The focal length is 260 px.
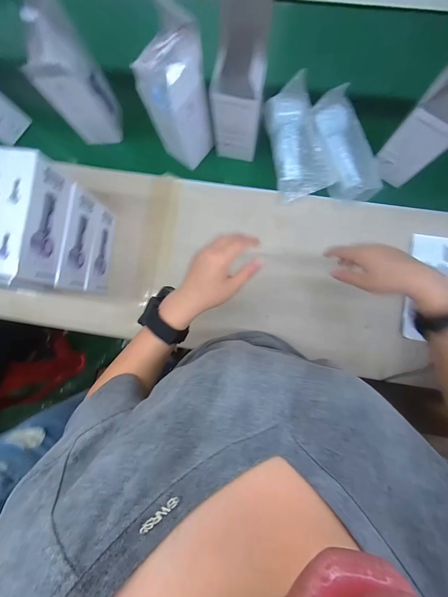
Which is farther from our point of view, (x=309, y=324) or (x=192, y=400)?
(x=309, y=324)

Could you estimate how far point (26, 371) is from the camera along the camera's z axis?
3.679 feet

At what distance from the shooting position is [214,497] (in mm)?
160

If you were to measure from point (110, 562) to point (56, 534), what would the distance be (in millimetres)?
32

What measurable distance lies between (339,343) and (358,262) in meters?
0.188

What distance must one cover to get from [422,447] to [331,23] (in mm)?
604

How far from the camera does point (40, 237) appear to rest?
1.174 ft

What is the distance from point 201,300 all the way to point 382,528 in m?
0.245

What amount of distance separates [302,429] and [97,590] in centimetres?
14.5

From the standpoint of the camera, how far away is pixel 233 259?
1.059ft

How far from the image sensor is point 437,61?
1.212 ft

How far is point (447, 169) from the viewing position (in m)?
0.485

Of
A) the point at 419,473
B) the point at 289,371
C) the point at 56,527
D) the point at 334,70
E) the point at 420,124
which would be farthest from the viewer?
the point at 334,70

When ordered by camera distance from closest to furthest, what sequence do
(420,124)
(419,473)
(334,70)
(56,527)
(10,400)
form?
(56,527)
(419,473)
(420,124)
(334,70)
(10,400)

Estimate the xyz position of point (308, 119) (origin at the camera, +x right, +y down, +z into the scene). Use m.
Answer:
(0.156, -0.328, 0.486)

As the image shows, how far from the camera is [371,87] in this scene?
1.435 feet

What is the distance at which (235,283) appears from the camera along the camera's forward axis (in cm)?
32.7

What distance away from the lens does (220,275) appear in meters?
0.323

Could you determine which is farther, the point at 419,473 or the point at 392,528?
the point at 419,473

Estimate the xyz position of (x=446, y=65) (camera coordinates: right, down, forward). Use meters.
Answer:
(0.306, -0.321, 0.363)

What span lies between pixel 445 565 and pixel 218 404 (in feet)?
0.496

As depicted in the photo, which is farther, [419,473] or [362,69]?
[362,69]

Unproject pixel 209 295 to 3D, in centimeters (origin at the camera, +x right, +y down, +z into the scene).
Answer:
(-1.8, -0.4, 32.3)
